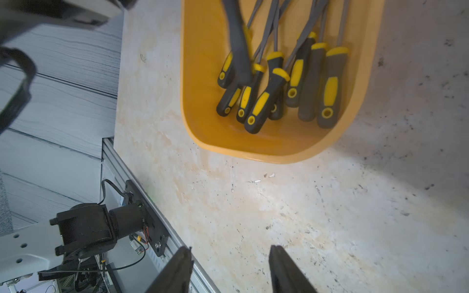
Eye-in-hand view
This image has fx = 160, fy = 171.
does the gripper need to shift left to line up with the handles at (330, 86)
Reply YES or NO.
NO
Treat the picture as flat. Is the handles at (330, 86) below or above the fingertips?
above
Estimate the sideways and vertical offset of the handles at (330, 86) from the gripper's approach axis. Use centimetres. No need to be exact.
8 cm to the right, 7 cm up
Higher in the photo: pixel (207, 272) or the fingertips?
the fingertips
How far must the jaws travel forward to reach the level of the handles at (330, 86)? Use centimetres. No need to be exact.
9 cm
